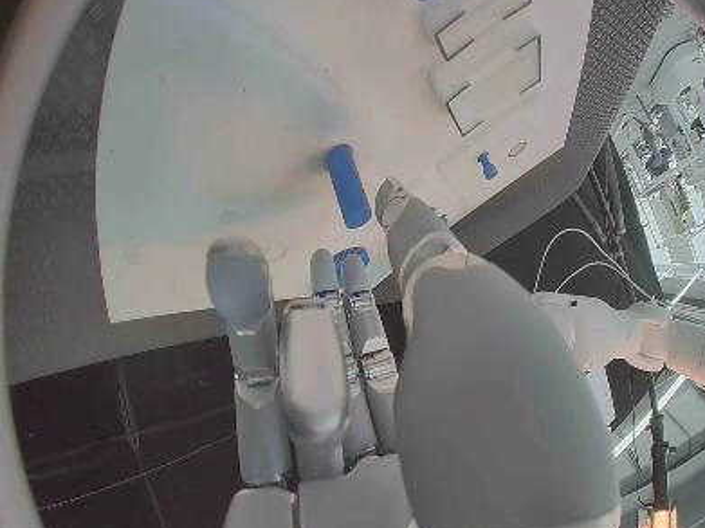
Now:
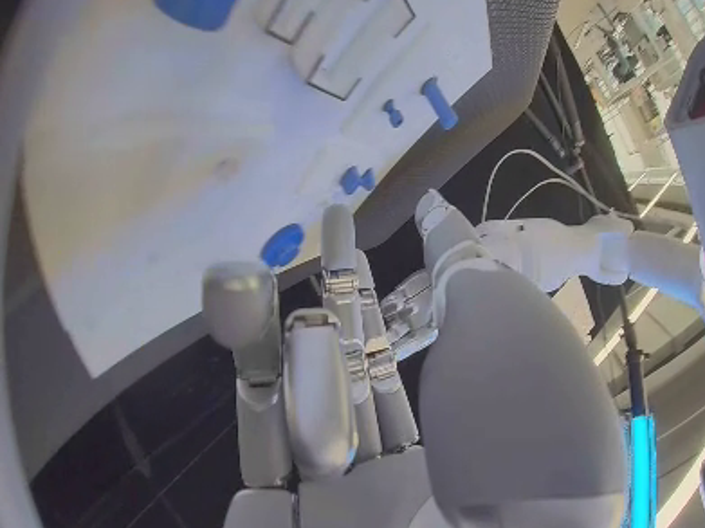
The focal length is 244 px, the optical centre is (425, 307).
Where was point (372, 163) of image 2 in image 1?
[448, 209]
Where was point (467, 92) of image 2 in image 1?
[539, 164]
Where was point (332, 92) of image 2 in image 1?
[458, 124]
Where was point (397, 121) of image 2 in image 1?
[490, 174]
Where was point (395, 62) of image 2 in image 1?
[501, 117]
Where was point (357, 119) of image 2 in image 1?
[452, 162]
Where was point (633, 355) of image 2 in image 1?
[659, 448]
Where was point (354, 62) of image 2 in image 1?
[483, 102]
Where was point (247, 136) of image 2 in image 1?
[366, 133]
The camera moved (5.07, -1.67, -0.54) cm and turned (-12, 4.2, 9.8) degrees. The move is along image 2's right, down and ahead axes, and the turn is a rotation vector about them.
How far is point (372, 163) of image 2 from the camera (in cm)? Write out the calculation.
Match in image 1: (448, 209)
Lens distortion: too large to triangulate
Estimated depth ≈ 28.3 cm
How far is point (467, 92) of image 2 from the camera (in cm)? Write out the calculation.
Match in image 1: (539, 164)
Lens distortion: too large to triangulate
Estimated depth ≈ 29.2 cm
